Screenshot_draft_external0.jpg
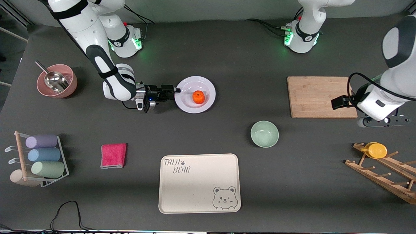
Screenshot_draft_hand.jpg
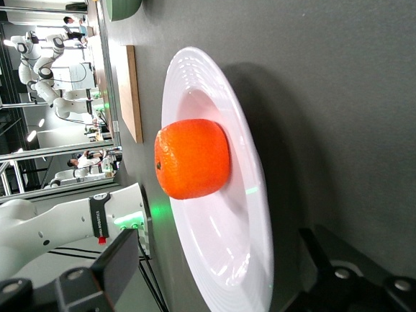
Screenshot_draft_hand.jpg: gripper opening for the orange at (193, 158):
0.06 meters.
